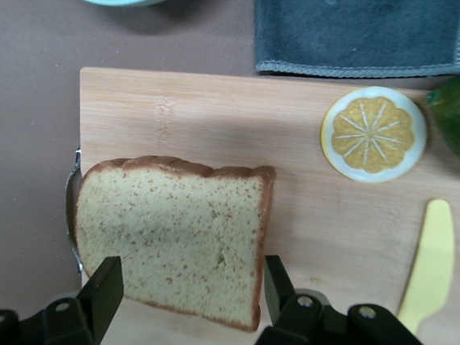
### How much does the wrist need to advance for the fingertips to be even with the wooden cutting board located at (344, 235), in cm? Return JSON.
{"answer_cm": 4.2}

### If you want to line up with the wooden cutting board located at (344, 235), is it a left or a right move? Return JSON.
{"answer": "right"}

